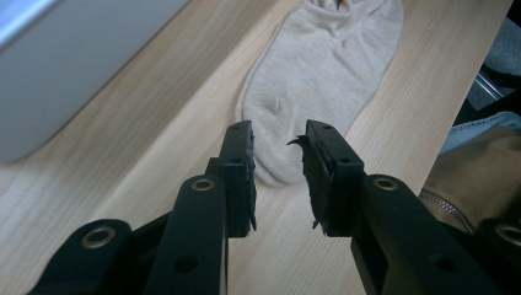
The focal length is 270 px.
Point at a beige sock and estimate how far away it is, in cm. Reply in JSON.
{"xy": [317, 70], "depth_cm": 20.1}
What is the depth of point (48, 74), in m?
0.113
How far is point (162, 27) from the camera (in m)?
0.178
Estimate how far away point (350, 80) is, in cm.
20.6
